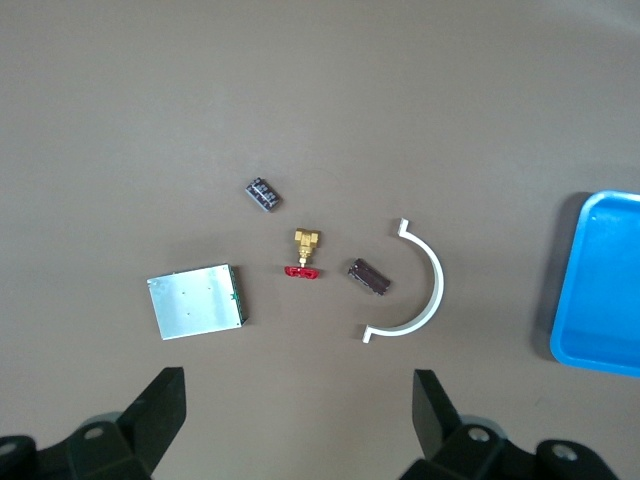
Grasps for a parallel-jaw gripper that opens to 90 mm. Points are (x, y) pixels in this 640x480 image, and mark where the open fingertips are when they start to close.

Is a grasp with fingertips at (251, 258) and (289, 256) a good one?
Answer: No

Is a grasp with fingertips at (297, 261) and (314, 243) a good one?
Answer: No

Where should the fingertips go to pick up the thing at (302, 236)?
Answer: [[293, 250], [318, 254]]

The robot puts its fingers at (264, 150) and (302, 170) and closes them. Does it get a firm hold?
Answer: No

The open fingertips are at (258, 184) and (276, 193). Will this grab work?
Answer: No

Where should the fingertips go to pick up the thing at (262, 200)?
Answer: [[254, 205], [276, 183]]

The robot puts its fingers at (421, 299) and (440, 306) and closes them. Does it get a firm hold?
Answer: Yes

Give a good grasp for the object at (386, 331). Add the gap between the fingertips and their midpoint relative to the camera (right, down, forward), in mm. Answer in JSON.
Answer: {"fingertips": [[424, 292], [444, 298]], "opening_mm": 31, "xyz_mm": [172, 80, 598]}

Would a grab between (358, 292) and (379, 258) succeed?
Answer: Yes

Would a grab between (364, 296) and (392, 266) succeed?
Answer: Yes

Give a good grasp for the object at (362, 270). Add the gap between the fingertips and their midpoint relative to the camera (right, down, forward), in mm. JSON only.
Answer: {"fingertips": [[359, 287], [378, 264]], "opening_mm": 46, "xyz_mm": [70, 49, 599]}

